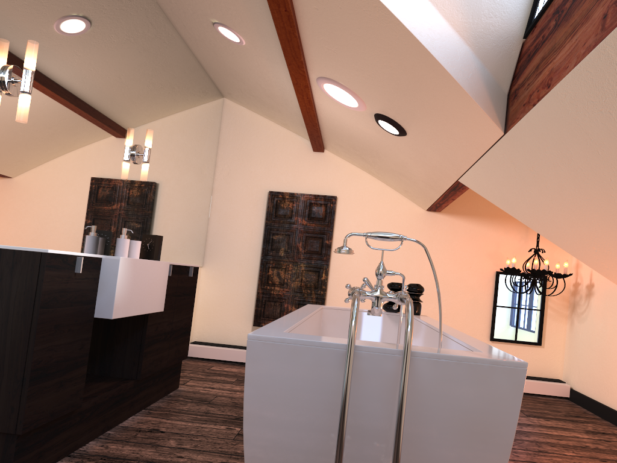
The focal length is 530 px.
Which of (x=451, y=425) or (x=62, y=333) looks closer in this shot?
(x=451, y=425)

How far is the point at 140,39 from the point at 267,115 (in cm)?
186

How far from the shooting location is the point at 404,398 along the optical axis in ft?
4.88

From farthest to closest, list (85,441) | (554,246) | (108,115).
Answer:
(554,246), (108,115), (85,441)

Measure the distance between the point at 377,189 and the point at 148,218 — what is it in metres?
2.25

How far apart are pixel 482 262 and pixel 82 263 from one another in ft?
12.2

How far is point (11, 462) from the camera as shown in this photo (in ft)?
6.15

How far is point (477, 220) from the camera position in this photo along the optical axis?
4.93 m

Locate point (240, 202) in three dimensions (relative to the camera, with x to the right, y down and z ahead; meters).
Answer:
(-0.66, -0.48, 5.13)

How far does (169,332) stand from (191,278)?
1.49ft

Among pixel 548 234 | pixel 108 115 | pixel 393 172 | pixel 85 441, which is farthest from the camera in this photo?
pixel 393 172

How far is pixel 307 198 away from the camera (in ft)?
16.4

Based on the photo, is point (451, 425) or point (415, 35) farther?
point (415, 35)

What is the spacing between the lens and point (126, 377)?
9.48 ft

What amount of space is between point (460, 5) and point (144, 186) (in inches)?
89.0

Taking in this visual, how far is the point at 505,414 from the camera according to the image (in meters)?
1.53

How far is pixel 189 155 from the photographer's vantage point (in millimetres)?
4381

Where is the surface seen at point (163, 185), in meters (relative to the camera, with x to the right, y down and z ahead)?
(-1.05, -0.49, 3.88)

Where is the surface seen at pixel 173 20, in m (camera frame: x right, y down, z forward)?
(-0.93, -1.61, 3.69)

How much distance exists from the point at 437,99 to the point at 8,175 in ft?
6.27

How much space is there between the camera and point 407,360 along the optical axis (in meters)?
1.49

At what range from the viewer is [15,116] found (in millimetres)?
2193

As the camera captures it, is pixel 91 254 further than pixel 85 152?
No
